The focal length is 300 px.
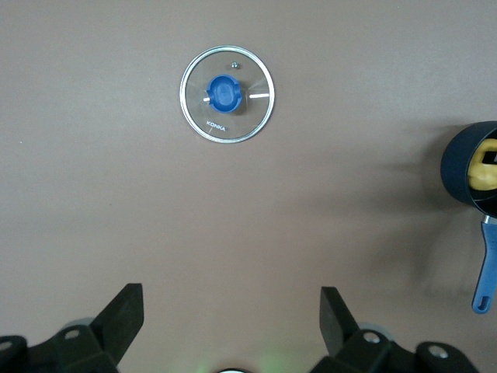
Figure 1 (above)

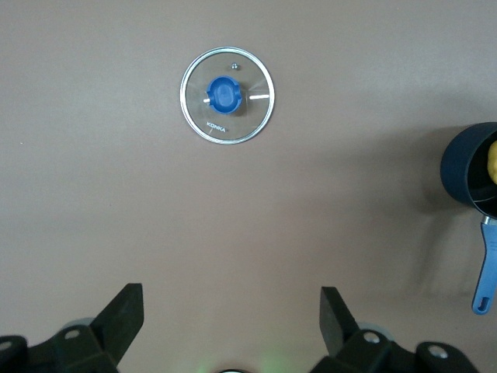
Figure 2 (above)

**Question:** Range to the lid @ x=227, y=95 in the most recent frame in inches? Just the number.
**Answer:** 19.9

